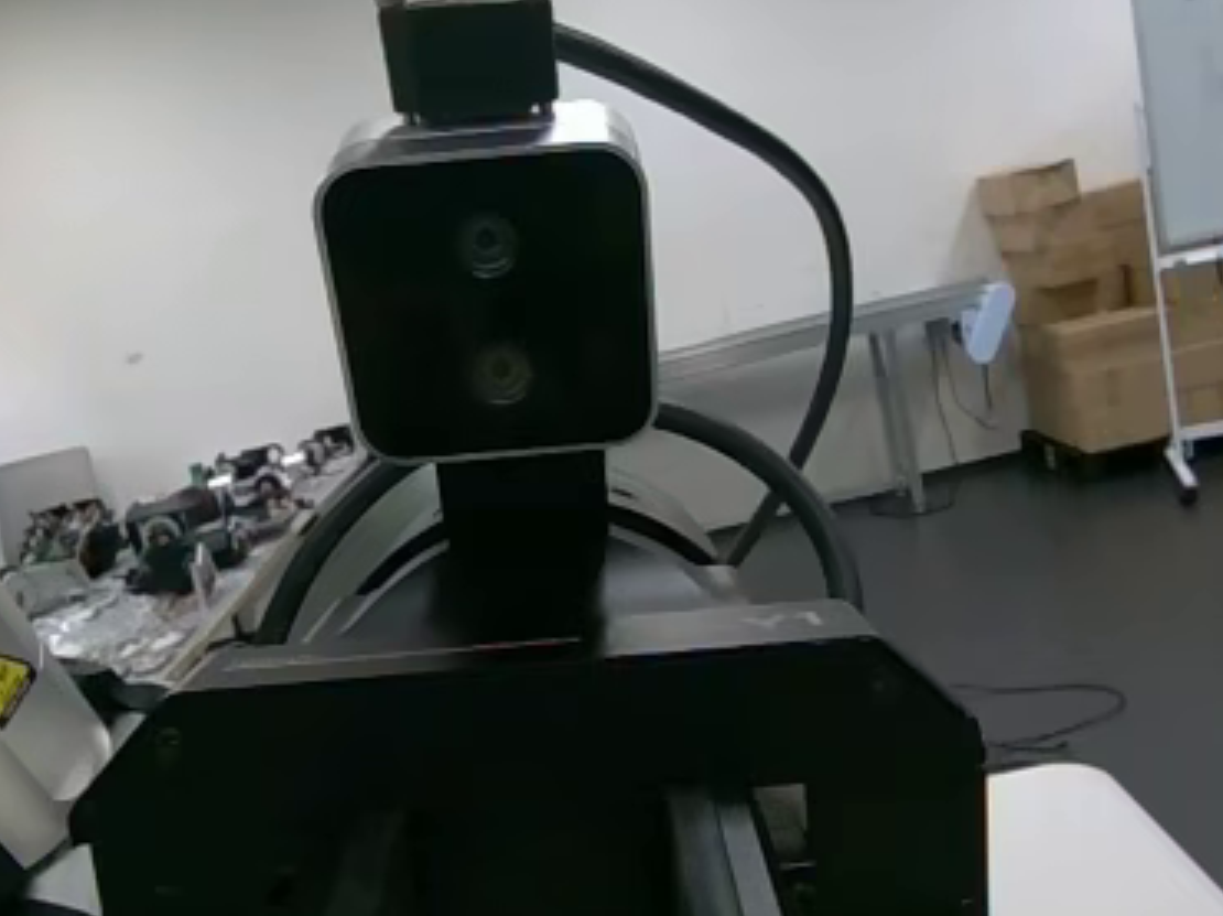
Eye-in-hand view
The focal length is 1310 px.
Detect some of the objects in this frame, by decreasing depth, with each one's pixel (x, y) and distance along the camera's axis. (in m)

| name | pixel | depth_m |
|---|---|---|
| grey folding table | [880, 322] | 4.828 |
| brown cardboard box | [1105, 292] | 4.709 |
| brown cardboard box | [1032, 233] | 4.645 |
| brown cardboard box | [1092, 256] | 4.639 |
| brown cardboard box | [1026, 190] | 4.632 |
| brown cardboard box | [1122, 206] | 4.569 |
| brown cardboard box | [1092, 408] | 4.547 |
| brown cardboard box | [1184, 282] | 4.435 |

